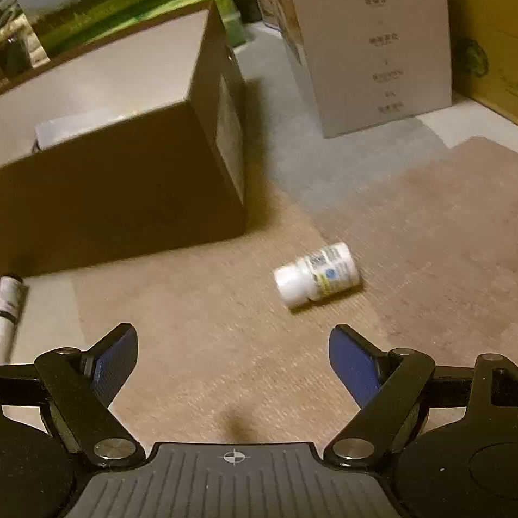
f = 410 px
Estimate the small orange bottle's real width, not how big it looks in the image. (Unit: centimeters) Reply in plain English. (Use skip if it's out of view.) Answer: skip
